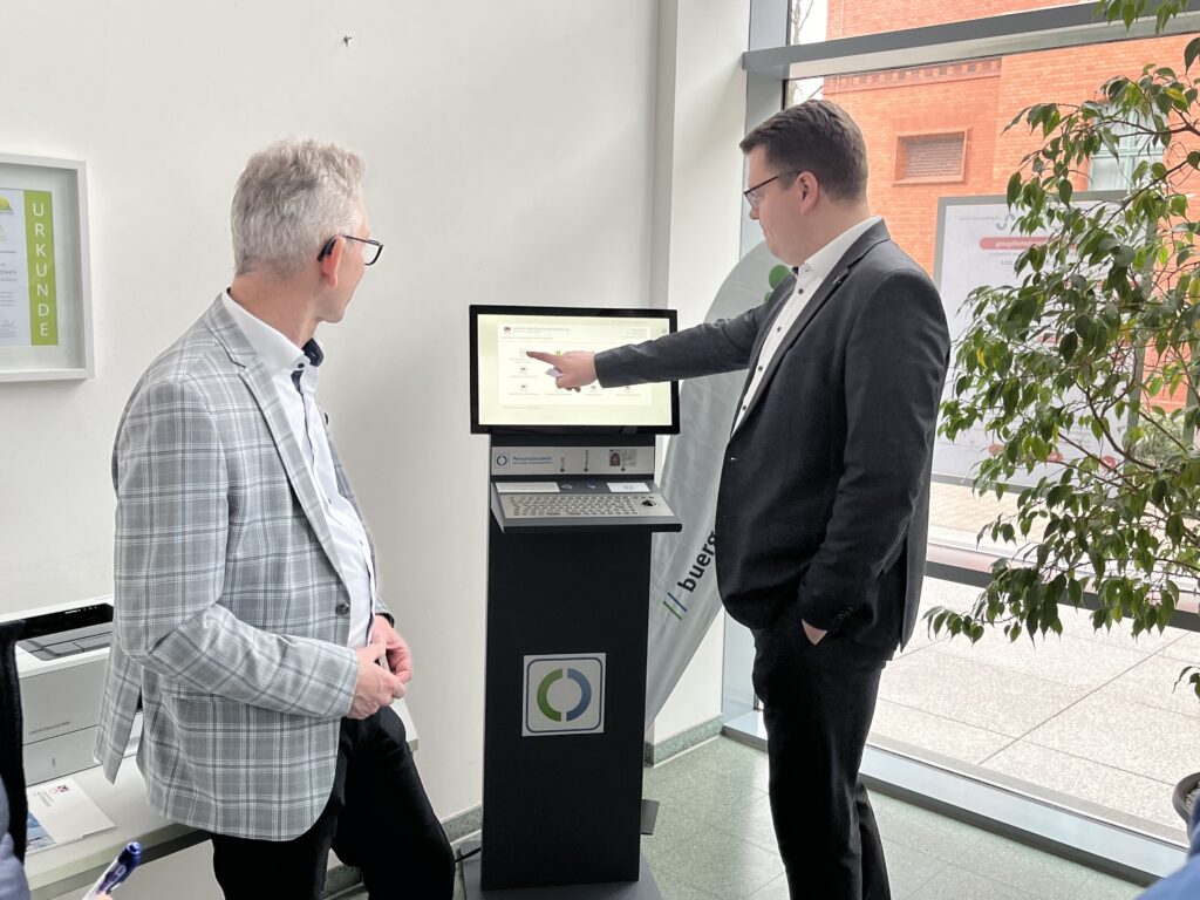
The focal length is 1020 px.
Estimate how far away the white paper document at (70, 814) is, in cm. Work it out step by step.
Opposite edges: (27, 847), (114, 823)
Actual span ≈ 14.6 cm
Span in pixels = √((114 - 27)² + (847 - 823)²) = 90 px
Distance from the camera = focal length · actual span / span in pixels = 1020 · 14.6 / 90 = 165.5 cm
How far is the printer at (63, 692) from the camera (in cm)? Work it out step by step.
Opposite edges: (51, 606), (79, 773)
Actual span ≈ 28.6 cm
Span in pixels = √((79 - 51)² + (773 - 606)²) = 169 px
Distance from the camera = focal length · actual span / span in pixels = 1020 · 28.6 / 169 = 172.6 cm
